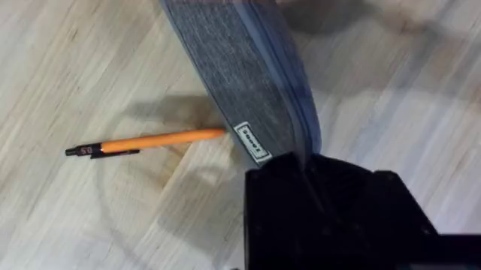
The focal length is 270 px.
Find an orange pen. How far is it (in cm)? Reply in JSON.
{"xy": [128, 146], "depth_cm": 25.3}
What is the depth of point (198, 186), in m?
0.268
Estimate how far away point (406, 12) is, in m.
0.282
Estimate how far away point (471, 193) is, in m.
0.291
